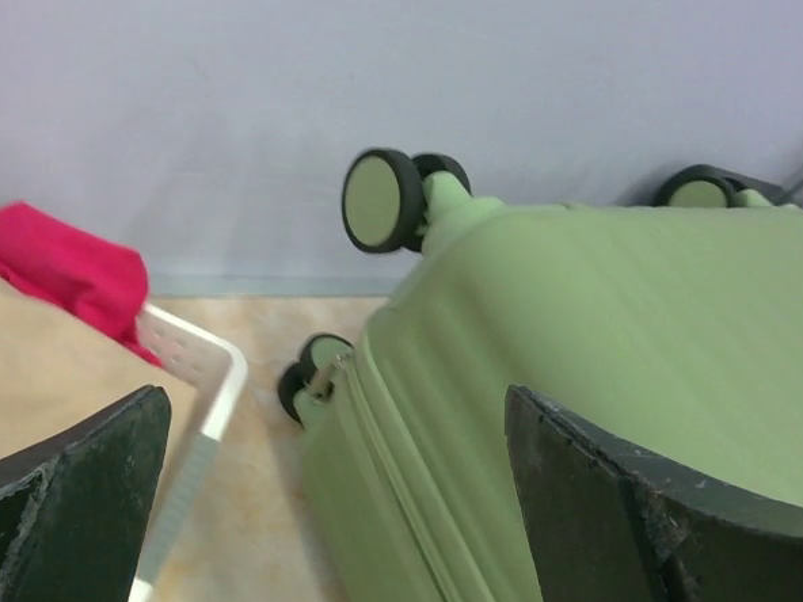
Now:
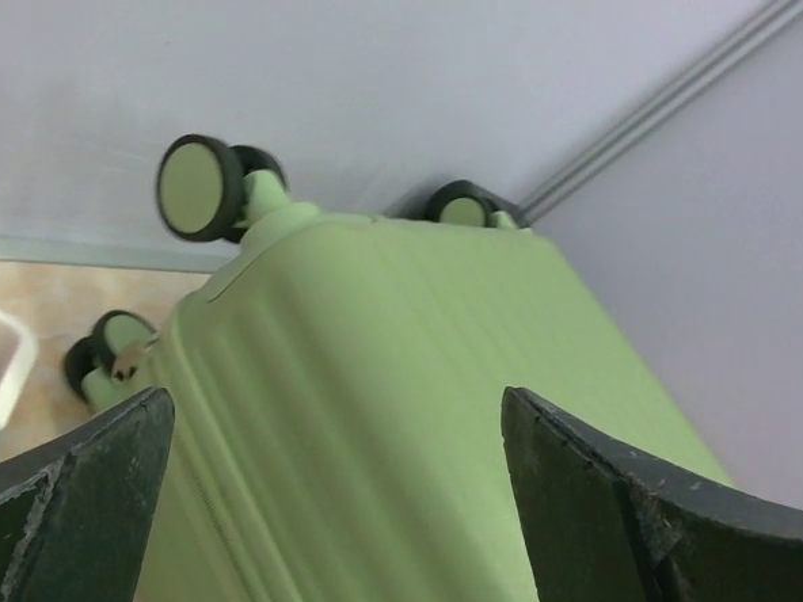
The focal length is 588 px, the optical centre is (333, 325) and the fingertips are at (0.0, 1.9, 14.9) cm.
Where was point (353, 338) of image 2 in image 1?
[544, 330]
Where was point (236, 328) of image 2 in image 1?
[423, 334]
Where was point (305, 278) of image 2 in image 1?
[488, 273]
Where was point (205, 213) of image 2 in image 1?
[386, 223]
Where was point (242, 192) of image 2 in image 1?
[422, 197]
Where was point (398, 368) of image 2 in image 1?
[598, 357]
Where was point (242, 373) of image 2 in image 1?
[430, 379]
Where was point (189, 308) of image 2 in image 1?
[377, 319]
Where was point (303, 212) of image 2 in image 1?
[482, 207]
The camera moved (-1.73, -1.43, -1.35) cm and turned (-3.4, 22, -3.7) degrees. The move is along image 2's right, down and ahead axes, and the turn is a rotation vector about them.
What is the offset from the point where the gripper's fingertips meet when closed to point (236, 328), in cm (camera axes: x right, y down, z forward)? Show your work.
In image 1: (423, 334)
Lens distortion: small
Corrected for the turn = (423, 334) rotated by (3.4, -22, 3.7) degrees = (194, 297)
Disparity in x = 194 − 236 = -42 px
Pixels from centre = 194 − 333 = -139 px
Depth = (focal length × move right − pixels from centre × move ahead) / disparity = (588 × (-1.73) − (-139) × (-1.35)) / (-42) = (-1017.24 − 187.65) / (-42) = -1204.89 / (-42) = 28.7 cm
Right of the camera = (x − centre x) × depth / focal length = (236 − 333) × 28.7 / 588 = -4.7 cm
Down from the camera = (y − centre y) × depth / focal length = (328 − 325) × 28.7 / 588 = 0.1 cm
From the fingertips = (right, down, depth) − fingertips = (-4.7, 0.1, 28.7) − (0.0, 1.9, 14.9) = (-4.7, -1.8, 13.8) cm
Between the fingers? no
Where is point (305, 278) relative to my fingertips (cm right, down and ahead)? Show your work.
In image 1: (488, 273)
Lens distortion: small
Corrected for the turn = (488, 273) rotated by (3.4, -22, 3.7) degrees = (263, 242)
Disparity in x = 263 − 305 = -42 px
Pixels from centre = 263 − 333 = -70 px
Depth = (focal length × move right − pixels from centre × move ahead) / disparity = (588 × (-1.73) − (-70) × (-1.35)) / (-42) = (-1017.24 − 94.5) / (-42) = -1111.74 / (-42) = 26.5 cm
Right of the camera = (x − centre x) × depth / focal length = (305 − 333) × 26.5 / 588 = -1.3 cm
Down from the camera = (y − centre y) × depth / focal length = (278 − 325) × 26.5 / 588 = -2.1 cm
From the fingertips = (right, down, depth) − fingertips = (-1.3, -2.1, 26.5) − (0.0, 1.9, 14.9) = (-1.3, -4.0, 11.6) cm
Between the fingers? no
